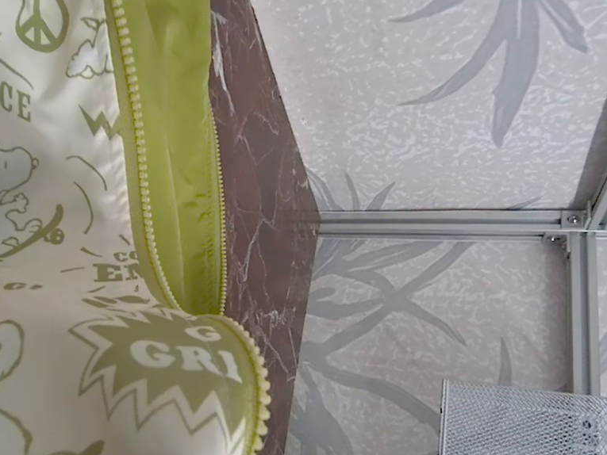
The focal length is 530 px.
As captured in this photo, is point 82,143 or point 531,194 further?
point 531,194

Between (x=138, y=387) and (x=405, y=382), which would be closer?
(x=138, y=387)

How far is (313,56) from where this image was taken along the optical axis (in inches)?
26.68

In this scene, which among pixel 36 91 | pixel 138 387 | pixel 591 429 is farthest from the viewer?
pixel 591 429

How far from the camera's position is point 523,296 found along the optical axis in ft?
2.81

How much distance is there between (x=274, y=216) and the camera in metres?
0.67

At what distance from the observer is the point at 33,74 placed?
0.20 m

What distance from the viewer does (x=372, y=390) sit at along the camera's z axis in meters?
0.83

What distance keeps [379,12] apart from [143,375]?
1.902 feet

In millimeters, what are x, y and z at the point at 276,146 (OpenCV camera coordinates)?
(-38, -88, 659)

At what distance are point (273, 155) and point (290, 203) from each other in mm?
89

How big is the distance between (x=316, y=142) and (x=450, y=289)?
0.30m

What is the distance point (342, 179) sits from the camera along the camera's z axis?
877mm

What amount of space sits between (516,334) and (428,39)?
1.368 feet

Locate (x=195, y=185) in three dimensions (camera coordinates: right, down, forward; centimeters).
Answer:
(-8.6, -3.0, 41.4)

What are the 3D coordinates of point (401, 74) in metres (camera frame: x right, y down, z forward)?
(0.105, -0.163, 0.695)

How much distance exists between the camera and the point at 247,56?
56.0 cm

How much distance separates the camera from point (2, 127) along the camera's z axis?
0.589ft

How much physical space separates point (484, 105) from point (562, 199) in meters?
0.22

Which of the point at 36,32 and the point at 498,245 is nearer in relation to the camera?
the point at 36,32

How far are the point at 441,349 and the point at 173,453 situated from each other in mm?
799

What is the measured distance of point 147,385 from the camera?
10.1 cm

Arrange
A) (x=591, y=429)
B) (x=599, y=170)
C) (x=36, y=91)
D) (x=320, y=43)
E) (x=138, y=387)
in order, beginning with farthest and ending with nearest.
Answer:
(x=599, y=170) > (x=591, y=429) > (x=320, y=43) > (x=36, y=91) > (x=138, y=387)
